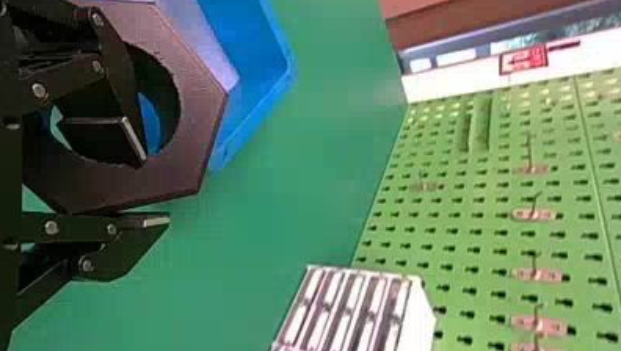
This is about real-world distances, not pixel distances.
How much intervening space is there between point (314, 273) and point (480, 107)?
809mm

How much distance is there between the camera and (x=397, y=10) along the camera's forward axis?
98.77 inches

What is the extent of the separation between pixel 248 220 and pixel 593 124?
35.19 inches

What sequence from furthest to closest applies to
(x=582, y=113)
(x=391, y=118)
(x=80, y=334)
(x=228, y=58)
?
(x=391, y=118), (x=582, y=113), (x=228, y=58), (x=80, y=334)

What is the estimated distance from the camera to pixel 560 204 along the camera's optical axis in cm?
72.9

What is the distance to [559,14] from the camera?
2.304m

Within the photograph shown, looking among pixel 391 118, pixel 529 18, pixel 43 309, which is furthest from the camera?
pixel 529 18

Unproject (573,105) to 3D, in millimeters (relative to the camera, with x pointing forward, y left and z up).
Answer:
(940, -726, 193)

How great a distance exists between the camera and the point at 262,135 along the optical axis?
0.598 meters

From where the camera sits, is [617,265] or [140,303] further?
[617,265]

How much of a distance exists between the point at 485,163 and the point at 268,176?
623 millimetres

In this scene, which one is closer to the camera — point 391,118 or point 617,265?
point 617,265

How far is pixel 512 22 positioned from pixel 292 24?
241.5 cm

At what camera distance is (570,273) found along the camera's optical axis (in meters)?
0.616

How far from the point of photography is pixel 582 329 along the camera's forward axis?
1.785 ft

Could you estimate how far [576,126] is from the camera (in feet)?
2.878

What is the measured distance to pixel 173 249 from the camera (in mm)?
437

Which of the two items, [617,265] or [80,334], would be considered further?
[617,265]

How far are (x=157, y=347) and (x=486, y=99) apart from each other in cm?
114.9

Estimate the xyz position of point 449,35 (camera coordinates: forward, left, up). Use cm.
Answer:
(252.8, -102.6, 103.9)

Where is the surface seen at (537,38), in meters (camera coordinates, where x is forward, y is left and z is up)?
(2.765, -1.835, 1.112)

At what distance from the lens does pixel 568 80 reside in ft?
3.362

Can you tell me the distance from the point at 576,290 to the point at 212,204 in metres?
0.639
